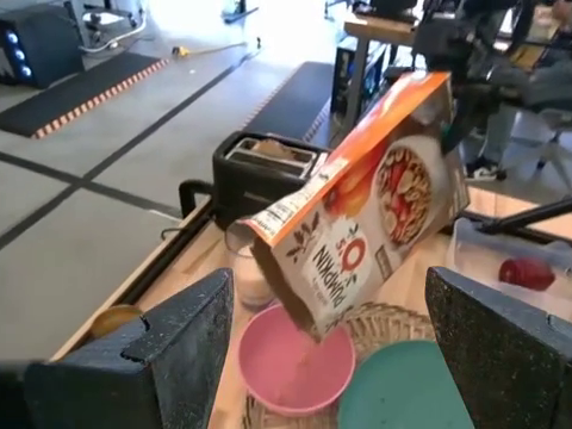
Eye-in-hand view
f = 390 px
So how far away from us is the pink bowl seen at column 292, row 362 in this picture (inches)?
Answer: Roughly 20.3 inches.
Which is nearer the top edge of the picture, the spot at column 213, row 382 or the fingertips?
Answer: The fingertips are closer to the top edge than the spot at column 213, row 382.
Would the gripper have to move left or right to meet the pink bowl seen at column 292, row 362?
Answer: Left, judging by the image.
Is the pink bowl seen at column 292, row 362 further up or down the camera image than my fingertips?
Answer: In the camera image, the pink bowl seen at column 292, row 362 appears further down.
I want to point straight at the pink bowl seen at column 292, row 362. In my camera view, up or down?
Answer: Should be down.
